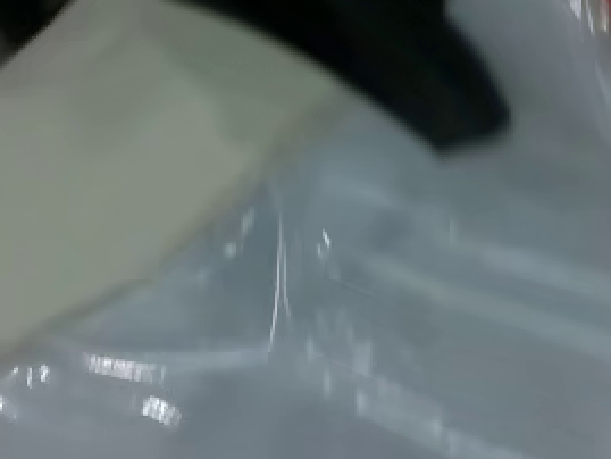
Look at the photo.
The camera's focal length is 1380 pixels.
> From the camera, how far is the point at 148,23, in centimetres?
40 cm or so.
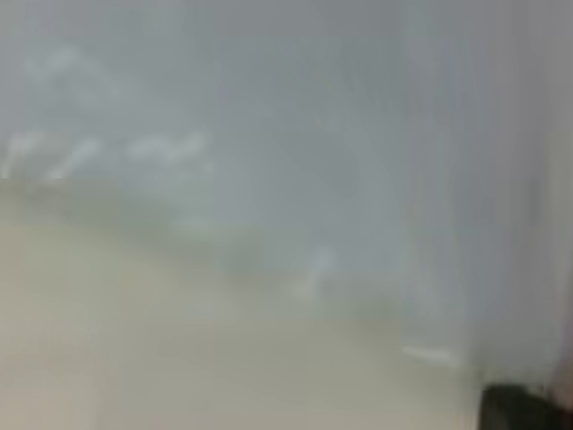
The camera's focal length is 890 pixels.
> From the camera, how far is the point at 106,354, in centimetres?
16 cm or so.
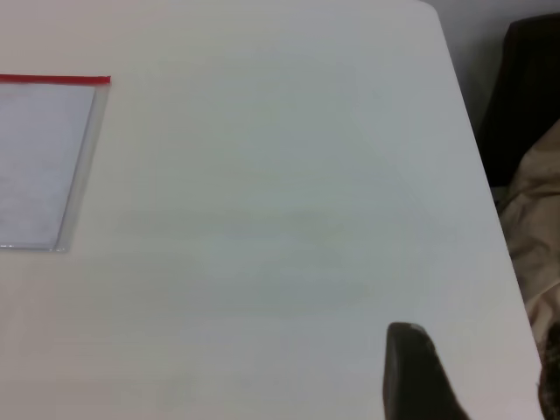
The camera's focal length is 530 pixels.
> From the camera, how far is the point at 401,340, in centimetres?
11 cm or so.
